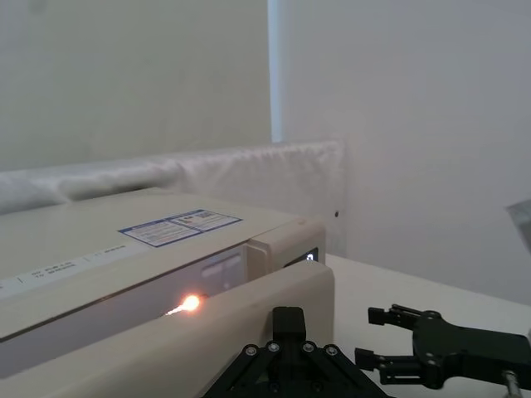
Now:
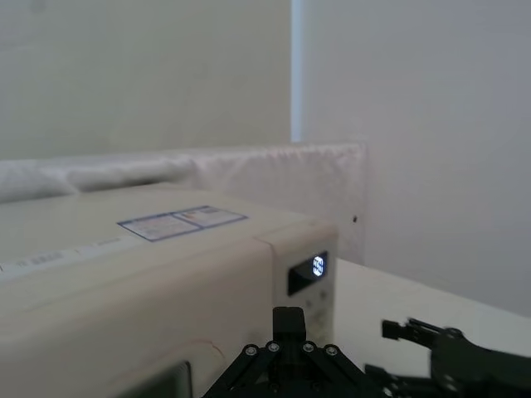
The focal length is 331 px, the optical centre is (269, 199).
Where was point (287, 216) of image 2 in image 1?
[278, 217]
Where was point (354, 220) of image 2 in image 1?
[336, 214]
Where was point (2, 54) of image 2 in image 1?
out of view
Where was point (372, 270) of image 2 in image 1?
[355, 263]
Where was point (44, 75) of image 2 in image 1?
[25, 84]
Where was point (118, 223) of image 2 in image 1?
[119, 231]
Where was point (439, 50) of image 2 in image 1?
[410, 51]
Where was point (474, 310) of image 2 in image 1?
[451, 295]
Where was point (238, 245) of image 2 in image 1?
[237, 246]
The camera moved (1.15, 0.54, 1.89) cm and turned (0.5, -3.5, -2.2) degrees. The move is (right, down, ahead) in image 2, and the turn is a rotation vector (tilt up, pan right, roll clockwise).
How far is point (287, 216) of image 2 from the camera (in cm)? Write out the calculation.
Match in image 1: (278, 217)
Lens distortion: small
Corrected for the turn = (278, 217) rotated by (-0.5, 3.5, 2.2) degrees = (298, 221)
Disparity in x = 298 − 287 = 11 px
Pixels from centre = 298 − 269 = 29 px
Depth = (focal length × move right − pixels from centre × move ahead) ÷ disparity = (331 × 1.15 − 29 × 1.89) ÷ 11 = (380.65 − 54.81) ÷ 11 = 325.84 ÷ 11 = 29.6 cm
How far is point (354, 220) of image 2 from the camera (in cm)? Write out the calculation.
Match in image 1: (336, 214)
Lens distortion: small
Corrected for the turn = (336, 214) rotated by (-0.5, 3.5, 2.2) degrees = (357, 220)
Disparity in x = 357 − 354 = 3 px, too small to triangulate
Estimated depth ≈ 91.0 cm
